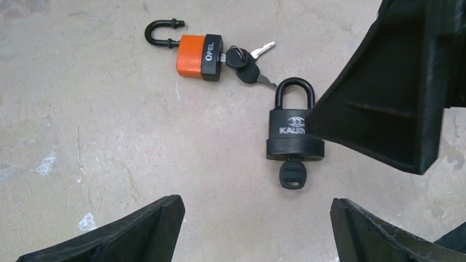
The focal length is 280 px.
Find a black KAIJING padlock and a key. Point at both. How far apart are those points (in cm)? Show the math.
Black KAIJING padlock: at (292, 146), depth ≈ 26.2 cm
Key: at (248, 74), depth ≈ 29.2 cm
Offset in the image plane ≈ 8.8 cm
Depth offset = 29.2 − 26.2 = 3.0 cm
Straight-line distance = √(offset in the image plane² + depth offset²) = √(8.8² + 3.0²) = 9.3 cm
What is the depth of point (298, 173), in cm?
26.7
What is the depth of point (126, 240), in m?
0.090
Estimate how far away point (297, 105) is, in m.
0.301
